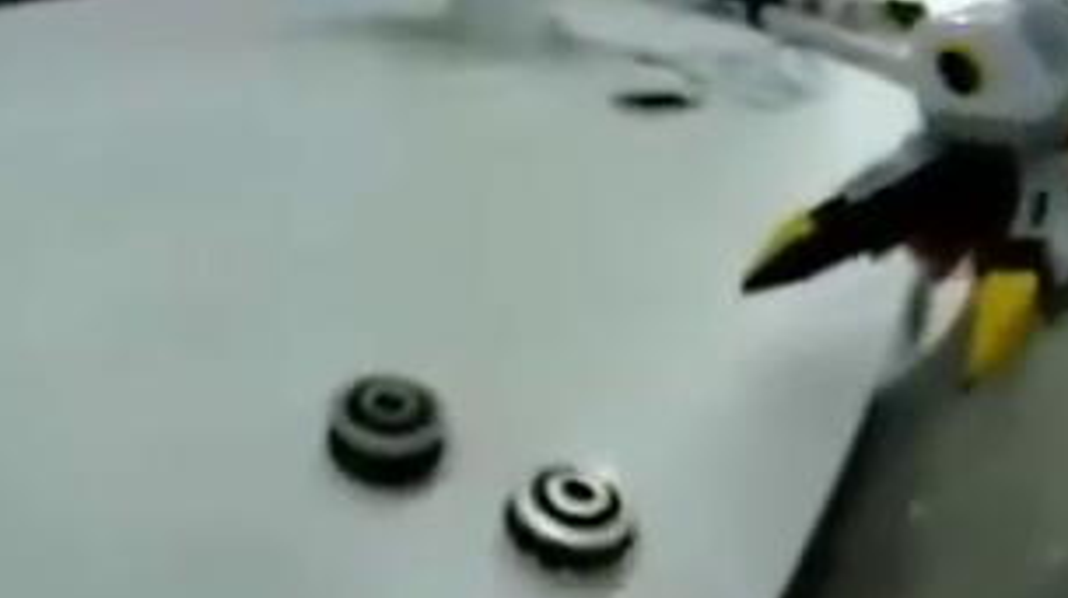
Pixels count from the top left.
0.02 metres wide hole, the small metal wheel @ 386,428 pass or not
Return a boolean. False
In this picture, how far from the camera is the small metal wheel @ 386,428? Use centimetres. About 24.9 centimetres.
